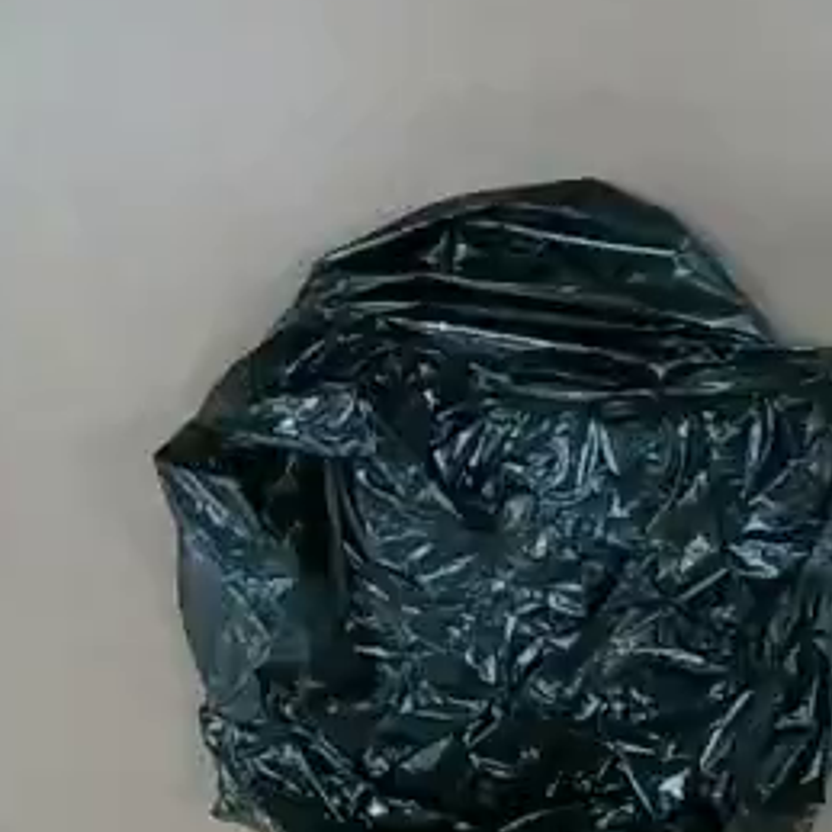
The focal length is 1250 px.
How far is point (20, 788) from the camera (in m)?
0.64
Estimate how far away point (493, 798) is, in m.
0.62
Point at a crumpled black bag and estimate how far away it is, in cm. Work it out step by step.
Location: (541, 573)
Edges: (243, 357), (822, 806)
Apparent size = √((822 − 243)² + (806 − 357)²) = 733 px
Real size ≈ 33.3 cm
Depth = focal length × real size / apparent size = 1250 × 33.3 / 733 = 56.8 cm
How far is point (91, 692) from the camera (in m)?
0.63
